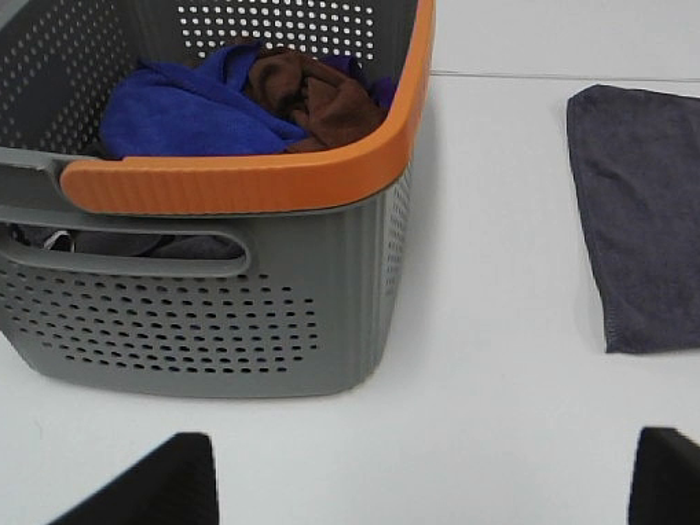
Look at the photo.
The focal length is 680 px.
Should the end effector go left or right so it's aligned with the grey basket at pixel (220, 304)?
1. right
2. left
2
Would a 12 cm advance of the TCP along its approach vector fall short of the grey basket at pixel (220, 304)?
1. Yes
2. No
1
